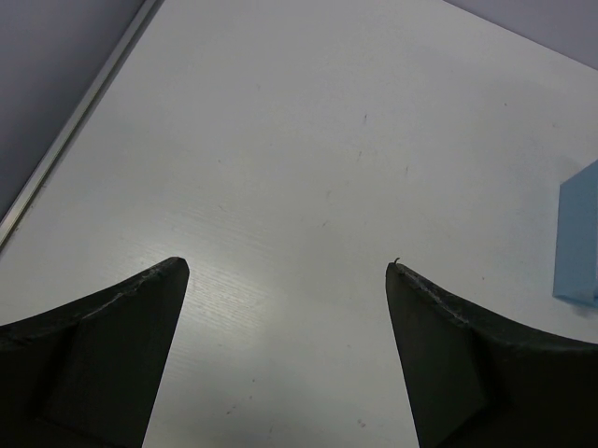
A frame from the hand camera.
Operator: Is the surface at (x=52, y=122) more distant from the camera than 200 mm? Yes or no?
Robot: yes
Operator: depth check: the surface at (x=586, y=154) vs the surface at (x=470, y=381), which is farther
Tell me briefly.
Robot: The surface at (x=586, y=154) is more distant.
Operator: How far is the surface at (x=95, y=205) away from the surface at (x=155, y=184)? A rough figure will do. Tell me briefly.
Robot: About 64 mm apart.
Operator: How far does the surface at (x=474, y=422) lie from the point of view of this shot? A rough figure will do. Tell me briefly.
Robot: Approximately 74 mm.
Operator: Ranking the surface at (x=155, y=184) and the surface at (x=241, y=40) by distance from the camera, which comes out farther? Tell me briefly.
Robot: The farther one is the surface at (x=241, y=40).
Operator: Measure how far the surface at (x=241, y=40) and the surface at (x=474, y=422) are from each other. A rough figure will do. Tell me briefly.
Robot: I get 501 mm.
